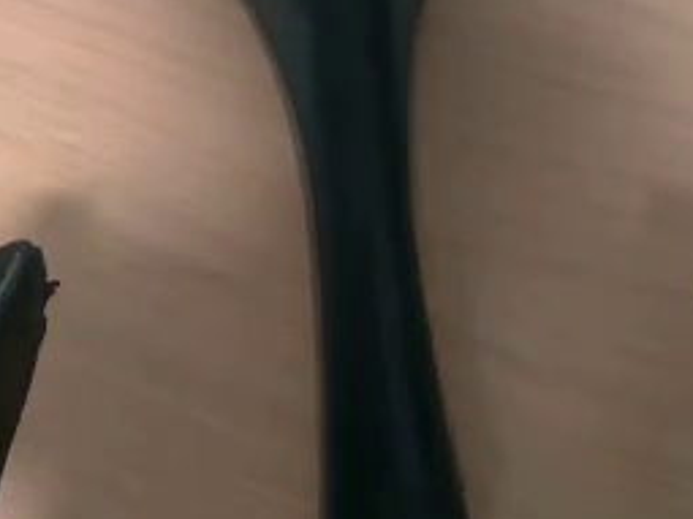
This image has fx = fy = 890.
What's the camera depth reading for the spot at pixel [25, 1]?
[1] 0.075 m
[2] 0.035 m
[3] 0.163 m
[3]
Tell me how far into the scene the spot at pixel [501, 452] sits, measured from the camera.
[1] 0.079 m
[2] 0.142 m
[2]
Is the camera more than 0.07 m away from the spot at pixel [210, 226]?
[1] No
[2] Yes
[2]
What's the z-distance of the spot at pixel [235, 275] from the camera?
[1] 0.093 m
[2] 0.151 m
[2]
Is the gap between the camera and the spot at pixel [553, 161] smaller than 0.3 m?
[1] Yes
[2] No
[1]
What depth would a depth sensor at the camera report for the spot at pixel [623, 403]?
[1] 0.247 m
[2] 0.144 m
[2]
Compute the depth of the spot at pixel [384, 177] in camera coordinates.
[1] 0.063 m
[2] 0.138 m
[2]
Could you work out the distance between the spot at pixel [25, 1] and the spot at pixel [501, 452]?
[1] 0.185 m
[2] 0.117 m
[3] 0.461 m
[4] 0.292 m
[2]
